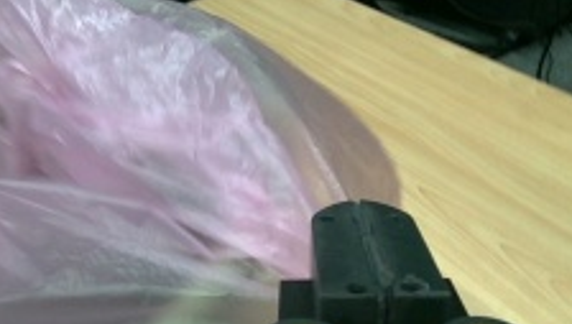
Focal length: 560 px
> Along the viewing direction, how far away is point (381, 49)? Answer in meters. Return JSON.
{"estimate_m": 0.57}
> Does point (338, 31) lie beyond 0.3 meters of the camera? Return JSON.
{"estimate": true}
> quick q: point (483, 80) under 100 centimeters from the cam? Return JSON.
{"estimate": true}
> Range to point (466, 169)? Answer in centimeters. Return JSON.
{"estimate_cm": 42}
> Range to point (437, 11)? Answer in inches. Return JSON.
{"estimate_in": 68}
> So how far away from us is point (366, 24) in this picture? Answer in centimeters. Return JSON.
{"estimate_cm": 61}
